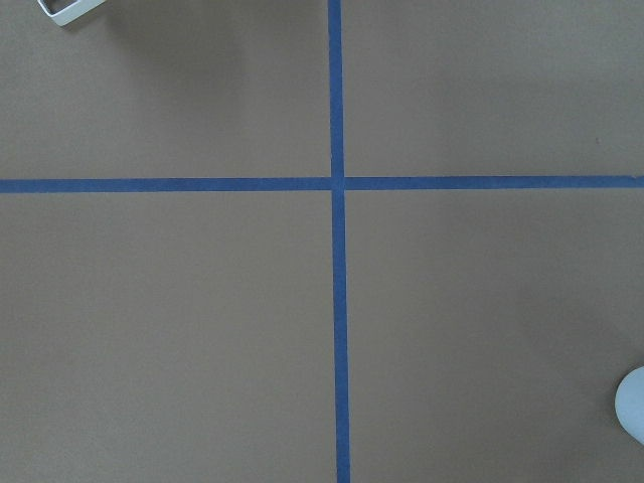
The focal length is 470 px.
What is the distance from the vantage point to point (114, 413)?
342 millimetres

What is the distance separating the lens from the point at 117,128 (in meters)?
0.347

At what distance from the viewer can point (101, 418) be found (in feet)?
1.121

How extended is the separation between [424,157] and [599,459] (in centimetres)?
27.0

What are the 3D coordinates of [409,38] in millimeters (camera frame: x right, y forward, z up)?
(67, 360, 158)

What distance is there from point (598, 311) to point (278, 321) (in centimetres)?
24.8

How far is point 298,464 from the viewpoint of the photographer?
1.143ft

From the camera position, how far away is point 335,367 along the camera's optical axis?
0.351 meters

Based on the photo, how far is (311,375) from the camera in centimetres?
35.0

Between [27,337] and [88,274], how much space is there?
0.207ft

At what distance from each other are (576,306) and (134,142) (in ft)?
1.175

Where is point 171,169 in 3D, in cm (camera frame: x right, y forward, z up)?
(-11.2, 34.8, 5.6)

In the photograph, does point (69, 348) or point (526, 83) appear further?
point (526, 83)

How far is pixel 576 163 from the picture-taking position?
36.4 cm

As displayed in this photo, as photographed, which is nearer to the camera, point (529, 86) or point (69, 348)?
point (69, 348)

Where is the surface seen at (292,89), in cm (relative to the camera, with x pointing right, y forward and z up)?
(-2.3, 35.4, 11.8)

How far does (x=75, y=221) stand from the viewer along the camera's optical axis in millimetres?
344

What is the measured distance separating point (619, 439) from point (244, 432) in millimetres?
289

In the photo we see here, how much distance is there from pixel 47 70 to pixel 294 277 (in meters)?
0.238

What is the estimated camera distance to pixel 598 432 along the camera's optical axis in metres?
0.361
